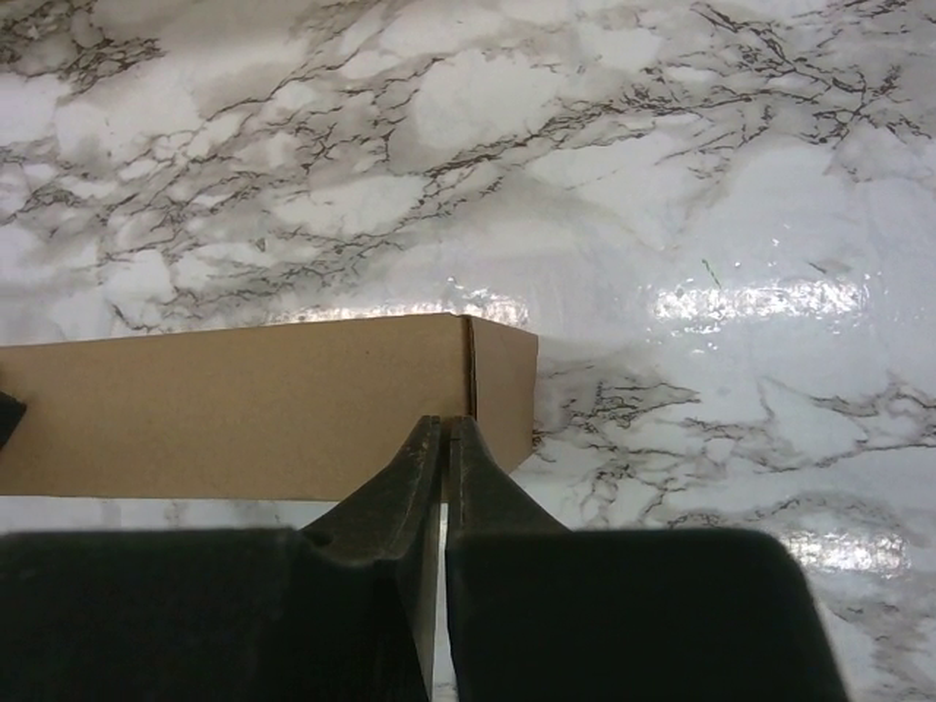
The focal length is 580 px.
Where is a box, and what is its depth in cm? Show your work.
Pixel: (249, 410)
Edge pixels: (262, 328), (275, 498)
Size in pixels = √((275 − 262)² + (498 − 328)²) = 170 px
Real size ≈ 4.9 cm
Distance = focal length × real size ÷ size in pixels = 580 × 4.9 ÷ 170 = 16.7 cm
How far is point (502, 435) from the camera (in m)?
0.187
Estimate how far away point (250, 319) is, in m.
0.276
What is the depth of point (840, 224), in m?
0.210
